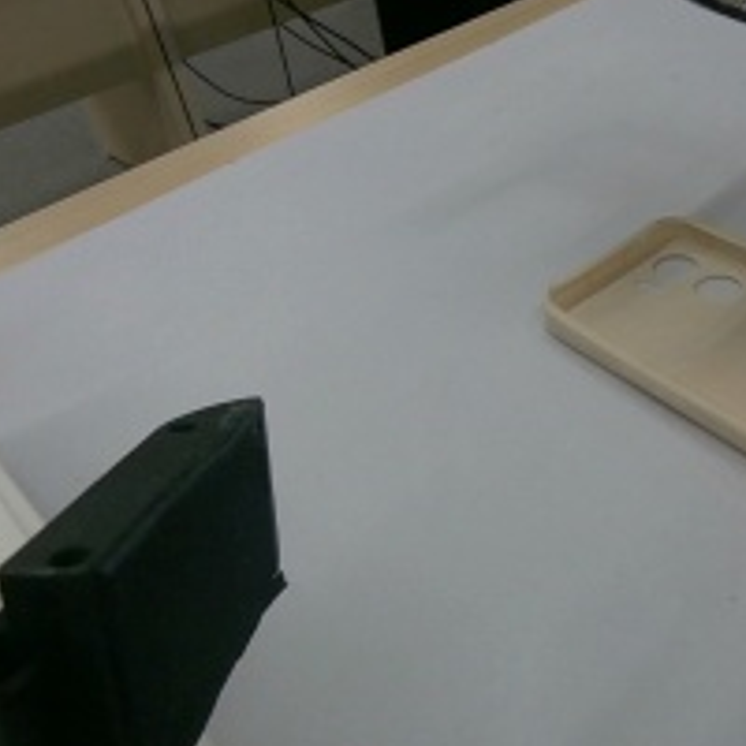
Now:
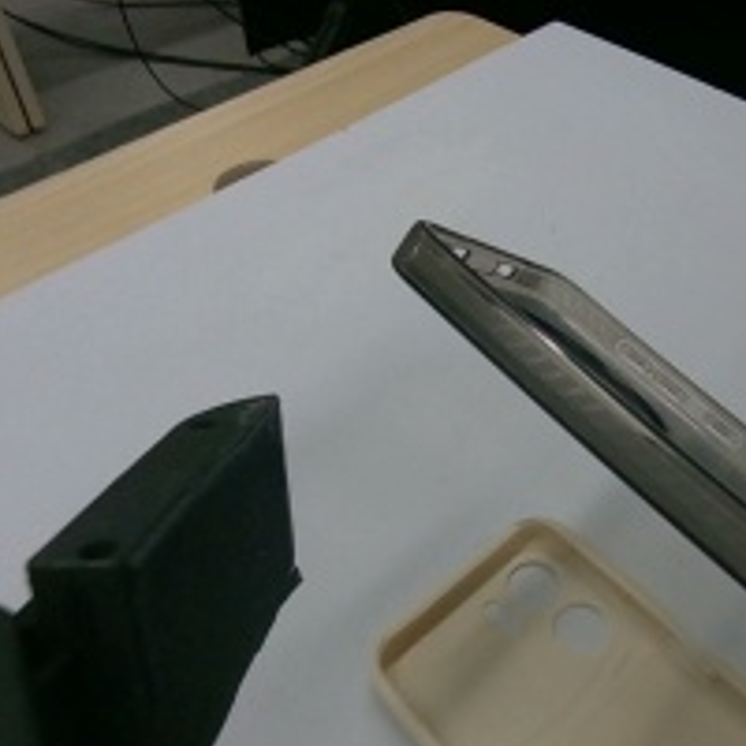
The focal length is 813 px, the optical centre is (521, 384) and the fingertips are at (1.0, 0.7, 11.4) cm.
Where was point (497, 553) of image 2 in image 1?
[644, 241]
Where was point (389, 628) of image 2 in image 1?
[556, 281]
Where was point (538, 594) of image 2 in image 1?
[682, 274]
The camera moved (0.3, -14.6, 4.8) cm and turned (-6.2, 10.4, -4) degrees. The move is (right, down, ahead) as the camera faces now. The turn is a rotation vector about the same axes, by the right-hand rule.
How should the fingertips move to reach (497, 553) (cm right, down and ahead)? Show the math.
In image 1: (644, 241)
Lens distortion: small
Corrected for the turn = (644, 241) rotated by (6.2, -10.4, 4) degrees = (510, 154)
Shift in y = 154 - 553 = -399 px
Pixels from centre = 154 - 384 = -230 px
Depth = (focal length * move down - pixels from centre * move ahead) / shift = (813 * (-14.6) - (-230) * 4.8) / (-399) = (-11869.8 - (-1104)) / (-399) = -10765.8 / (-399) = 27.0 cm
Right of the camera = (x - centre x) * depth / focal length = (497 - 521) * 27.0 / 813 = -0.8 cm
Down from the camera = (y - centre y) * depth / focal length = (553 - 384) * 27.0 / 813 = 5.6 cm
Offset = (right, down, depth) - fingertips = (-0.8, 5.6, 27.0) - (1.0, 0.7, 11.4) = (-1.8, 4.9, 15.6) cm
Between the fingers? no
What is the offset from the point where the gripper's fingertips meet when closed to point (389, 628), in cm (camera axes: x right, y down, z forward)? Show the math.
In image 1: (556, 281)
Lens distortion: small
Corrected for the turn = (556, 281) rotated by (6.2, -10.4, 4) degrees = (417, 186)
Shift in y = 186 - 628 = -442 px
Pixels from centre = 186 - 384 = -198 px
Depth = (focal length * move down - pixels from centre * move ahead) / shift = (813 * (-14.6) - (-198) * 4.8) / (-442) = (-11869.8 - (-950.4)) / (-442) = -10919.4 / (-442) = 24.7 cm
Right of the camera = (x - centre x) * depth / focal length = (389 - 521) * 24.7 / 813 = -4.0 cm
Down from the camera = (y - centre y) * depth / focal length = (628 - 384) * 24.7 / 813 = 7.4 cm
Offset = (right, down, depth) - fingertips = (-4.0, 7.4, 24.7) - (1.0, 0.7, 11.4) = (-5.0, 6.7, 13.3) cm
Between the fingers? no
